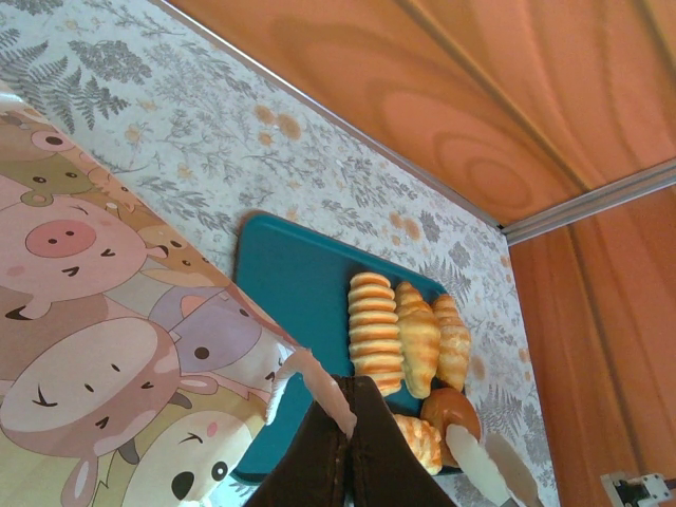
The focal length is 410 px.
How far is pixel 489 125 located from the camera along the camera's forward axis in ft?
2.347

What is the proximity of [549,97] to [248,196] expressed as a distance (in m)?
0.517

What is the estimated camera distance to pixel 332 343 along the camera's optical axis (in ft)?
1.552

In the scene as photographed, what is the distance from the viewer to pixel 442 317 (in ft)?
1.945

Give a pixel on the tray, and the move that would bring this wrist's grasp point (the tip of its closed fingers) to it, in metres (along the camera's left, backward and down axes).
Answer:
[301, 286], offset (0.044, -0.378, 0.006)

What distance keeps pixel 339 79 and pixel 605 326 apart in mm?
669

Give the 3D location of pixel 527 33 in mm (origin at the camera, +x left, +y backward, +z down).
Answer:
(-261, -563, -303)

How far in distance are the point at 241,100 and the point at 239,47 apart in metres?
0.100

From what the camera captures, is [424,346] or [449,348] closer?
[424,346]

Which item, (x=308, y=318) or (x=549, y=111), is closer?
(x=308, y=318)

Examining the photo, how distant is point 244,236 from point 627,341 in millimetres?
721

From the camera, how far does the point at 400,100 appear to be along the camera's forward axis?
66.6 centimetres

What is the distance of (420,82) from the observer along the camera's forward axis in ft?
2.088

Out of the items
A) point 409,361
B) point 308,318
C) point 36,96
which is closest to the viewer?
point 36,96

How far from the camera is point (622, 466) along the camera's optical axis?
68.9cm

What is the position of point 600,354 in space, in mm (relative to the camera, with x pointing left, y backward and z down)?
(-494, -769, 192)

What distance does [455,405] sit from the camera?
0.522 meters

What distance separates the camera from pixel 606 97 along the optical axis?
654mm
